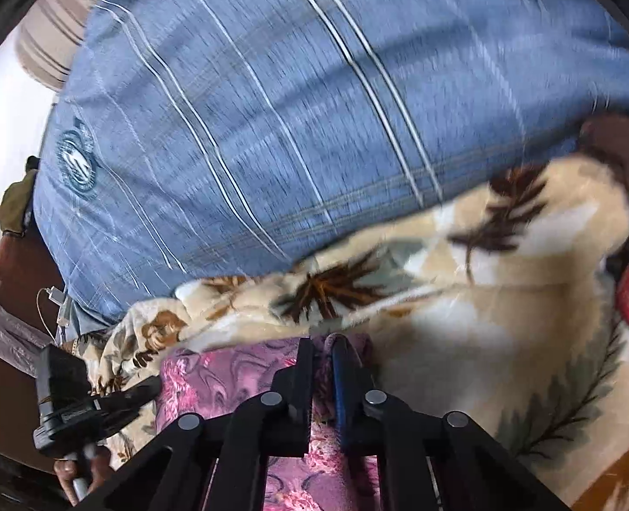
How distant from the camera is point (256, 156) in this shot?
208 mm

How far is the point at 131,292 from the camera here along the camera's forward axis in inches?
16.50

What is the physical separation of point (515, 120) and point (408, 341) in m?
0.165

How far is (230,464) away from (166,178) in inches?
11.03

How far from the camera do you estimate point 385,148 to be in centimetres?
16.6

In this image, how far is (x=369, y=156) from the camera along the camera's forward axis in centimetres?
17.4

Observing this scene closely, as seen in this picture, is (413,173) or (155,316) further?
(155,316)

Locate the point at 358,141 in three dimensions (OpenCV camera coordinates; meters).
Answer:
(0.030, -0.079, 0.171)

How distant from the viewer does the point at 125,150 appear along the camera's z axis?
0.241 metres

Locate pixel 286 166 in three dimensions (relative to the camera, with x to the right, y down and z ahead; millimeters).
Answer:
(-22, -71, 203)

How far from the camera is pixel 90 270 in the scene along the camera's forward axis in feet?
1.422

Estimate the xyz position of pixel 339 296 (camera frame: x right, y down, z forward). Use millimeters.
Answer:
(21, 33, 216)

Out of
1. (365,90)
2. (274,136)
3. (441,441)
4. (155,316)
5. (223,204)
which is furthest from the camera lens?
(155,316)

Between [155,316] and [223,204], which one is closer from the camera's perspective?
[223,204]

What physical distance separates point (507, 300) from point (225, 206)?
0.810 ft

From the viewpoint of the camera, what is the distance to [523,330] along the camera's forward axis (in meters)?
0.123

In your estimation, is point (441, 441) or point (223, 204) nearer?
point (441, 441)

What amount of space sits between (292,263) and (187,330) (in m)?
0.177

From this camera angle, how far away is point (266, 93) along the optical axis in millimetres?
175

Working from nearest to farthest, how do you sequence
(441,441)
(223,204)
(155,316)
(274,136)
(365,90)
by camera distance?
(441,441), (365,90), (274,136), (223,204), (155,316)

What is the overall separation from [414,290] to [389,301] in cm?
2.2

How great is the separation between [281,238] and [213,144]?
0.108 metres

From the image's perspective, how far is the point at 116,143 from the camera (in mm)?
237
